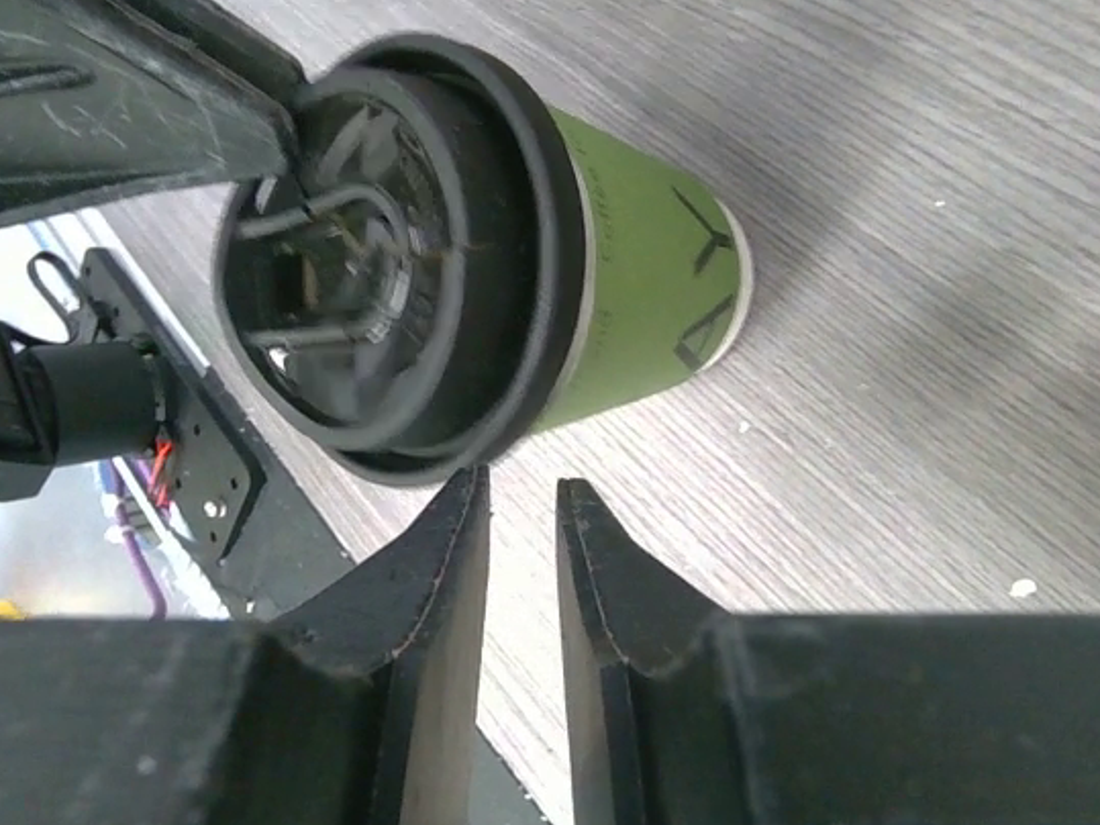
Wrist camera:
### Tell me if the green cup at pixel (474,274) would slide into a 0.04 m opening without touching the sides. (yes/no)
No

